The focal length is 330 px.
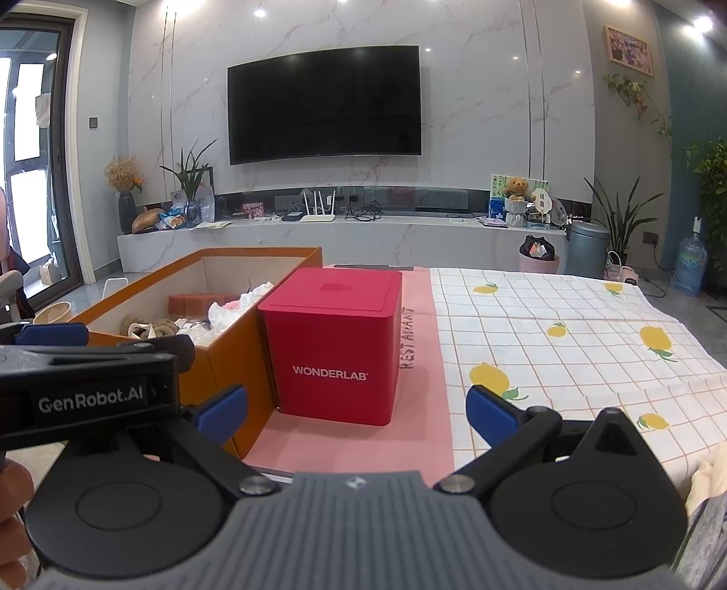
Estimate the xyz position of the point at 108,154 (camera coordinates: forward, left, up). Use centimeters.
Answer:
(194.3, 194.2, 118.5)

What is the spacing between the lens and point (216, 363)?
22.6 cm

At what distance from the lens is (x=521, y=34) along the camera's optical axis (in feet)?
4.57

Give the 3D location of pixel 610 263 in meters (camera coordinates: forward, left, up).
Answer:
(1.499, -1.399, 0.238)

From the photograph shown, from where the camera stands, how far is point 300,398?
307 millimetres

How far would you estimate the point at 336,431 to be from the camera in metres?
0.30

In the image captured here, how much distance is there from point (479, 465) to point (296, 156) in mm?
2052

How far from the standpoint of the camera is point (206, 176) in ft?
6.68

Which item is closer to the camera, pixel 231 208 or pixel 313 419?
pixel 313 419

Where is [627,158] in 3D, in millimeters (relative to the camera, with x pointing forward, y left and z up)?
(1558, -1783, 976)

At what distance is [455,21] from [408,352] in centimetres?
209.3

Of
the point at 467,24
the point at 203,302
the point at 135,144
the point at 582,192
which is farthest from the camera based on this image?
the point at 135,144

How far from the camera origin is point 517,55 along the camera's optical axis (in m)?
1.46

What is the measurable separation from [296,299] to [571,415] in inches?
11.99

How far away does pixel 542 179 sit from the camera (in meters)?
1.76

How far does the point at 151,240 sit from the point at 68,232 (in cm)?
77.0

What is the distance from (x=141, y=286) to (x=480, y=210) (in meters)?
1.93

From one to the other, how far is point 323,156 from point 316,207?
1.044 ft

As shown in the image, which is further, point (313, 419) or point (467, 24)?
point (467, 24)

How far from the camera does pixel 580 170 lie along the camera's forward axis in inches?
66.03

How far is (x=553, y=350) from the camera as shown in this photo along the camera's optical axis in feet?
1.36

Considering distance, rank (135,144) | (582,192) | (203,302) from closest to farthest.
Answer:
(203,302)
(582,192)
(135,144)
